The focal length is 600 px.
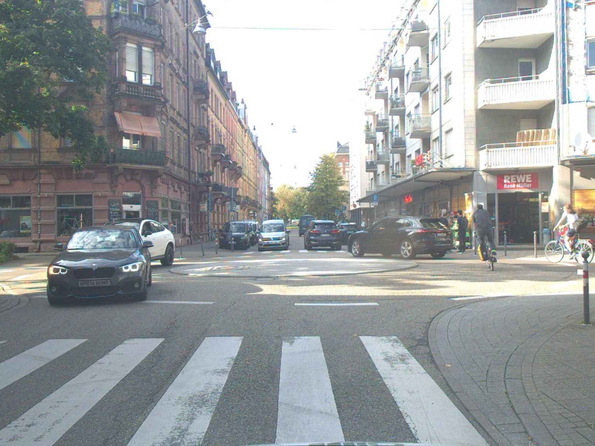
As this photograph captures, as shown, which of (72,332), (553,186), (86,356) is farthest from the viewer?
(553,186)

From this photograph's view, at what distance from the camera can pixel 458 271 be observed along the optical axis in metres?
16.3

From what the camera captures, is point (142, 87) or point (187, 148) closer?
point (142, 87)

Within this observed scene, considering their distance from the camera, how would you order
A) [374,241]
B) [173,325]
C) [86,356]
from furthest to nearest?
[374,241]
[173,325]
[86,356]

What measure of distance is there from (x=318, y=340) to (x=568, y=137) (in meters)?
21.4

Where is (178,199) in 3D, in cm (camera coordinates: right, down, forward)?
(-804, -155, 4101)

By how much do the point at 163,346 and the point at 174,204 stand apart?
110ft

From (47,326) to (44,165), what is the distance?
26.2 meters

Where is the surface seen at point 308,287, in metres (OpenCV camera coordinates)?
(0.24, 1.36, 13.22)

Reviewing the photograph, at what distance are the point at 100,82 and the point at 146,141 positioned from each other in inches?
269

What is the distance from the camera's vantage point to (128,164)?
3273 centimetres

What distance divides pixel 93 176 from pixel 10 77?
9.46 meters

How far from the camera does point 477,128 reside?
90.9 ft

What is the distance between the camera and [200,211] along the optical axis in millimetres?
51144

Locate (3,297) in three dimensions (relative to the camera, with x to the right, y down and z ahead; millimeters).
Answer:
(-6294, 1511, 13170)

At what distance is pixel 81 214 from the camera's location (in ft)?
115

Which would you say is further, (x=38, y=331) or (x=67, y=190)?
(x=67, y=190)

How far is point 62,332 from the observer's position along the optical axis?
8332mm

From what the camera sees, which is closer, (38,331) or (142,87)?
(38,331)

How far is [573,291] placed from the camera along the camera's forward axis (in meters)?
11.7

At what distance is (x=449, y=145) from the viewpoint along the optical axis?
31.0 metres

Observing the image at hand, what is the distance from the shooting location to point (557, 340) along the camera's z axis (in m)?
7.03

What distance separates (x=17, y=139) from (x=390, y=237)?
21.7 m
